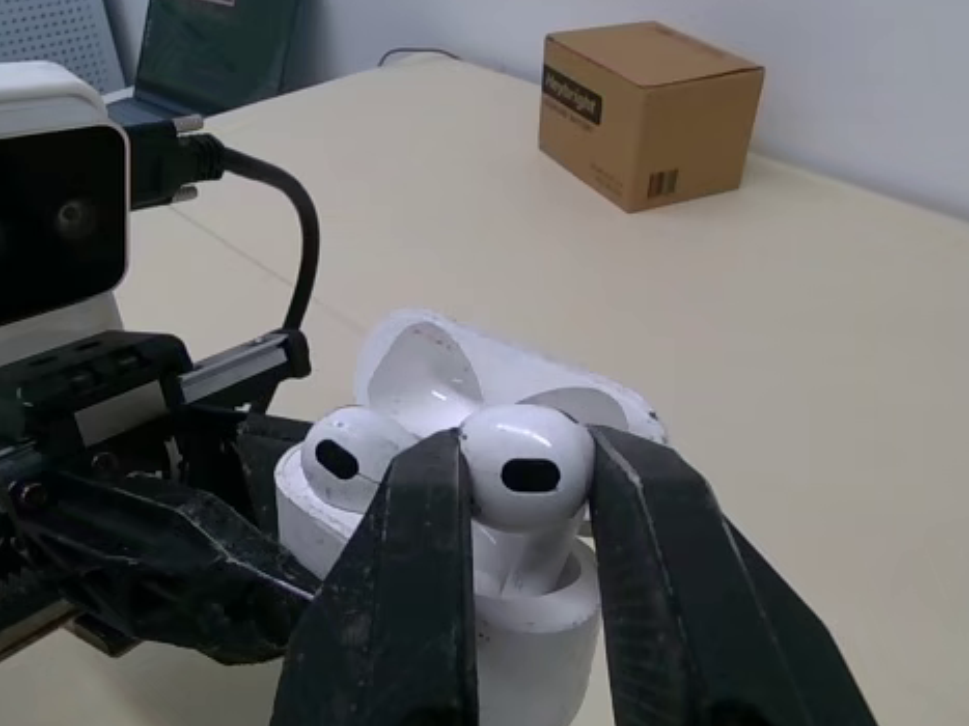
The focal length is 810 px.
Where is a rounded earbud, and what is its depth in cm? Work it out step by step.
Position in the image: (347, 453)
Edges: (318, 497), (379, 413)
Apparent size = sqrt((379 - 318)^2 + (497 - 413)^2) = 104 px
Real size ≈ 1.6 cm
Depth = focal length * real size / apparent size = 810 * 1.6 / 104 = 12.5 cm
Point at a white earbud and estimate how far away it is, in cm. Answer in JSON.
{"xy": [528, 453], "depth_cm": 9.2}
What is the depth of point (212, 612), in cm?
13.0
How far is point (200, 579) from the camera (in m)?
0.127
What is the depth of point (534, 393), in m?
0.118
